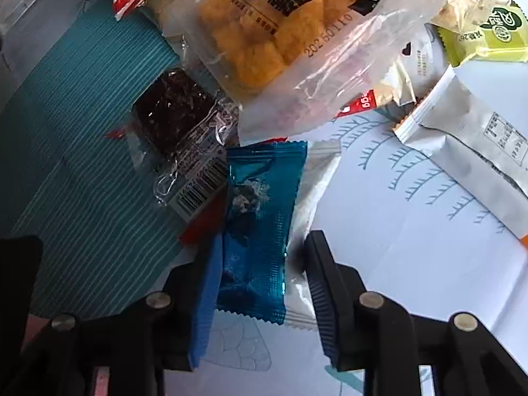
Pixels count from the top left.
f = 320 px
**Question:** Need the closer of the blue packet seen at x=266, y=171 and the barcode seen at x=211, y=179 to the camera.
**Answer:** The blue packet

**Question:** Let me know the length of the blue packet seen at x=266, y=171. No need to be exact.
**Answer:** Roughly 0.07 meters

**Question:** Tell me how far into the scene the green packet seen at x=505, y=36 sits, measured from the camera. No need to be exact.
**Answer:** Roughly 0.14 meters

